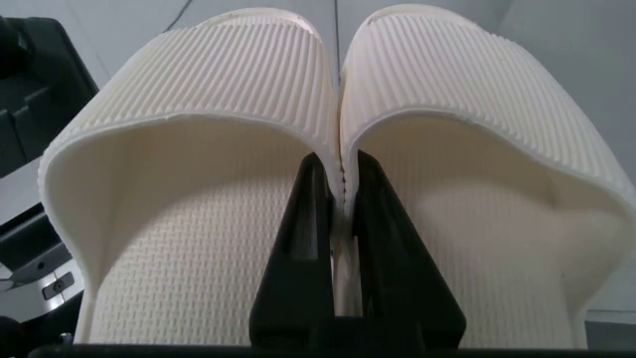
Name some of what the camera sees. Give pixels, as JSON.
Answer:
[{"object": "white slippers", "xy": [229, 109]}]

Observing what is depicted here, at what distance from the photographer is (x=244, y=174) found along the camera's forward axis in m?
0.157

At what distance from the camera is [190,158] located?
0.158 meters

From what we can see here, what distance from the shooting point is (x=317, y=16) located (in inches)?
16.18
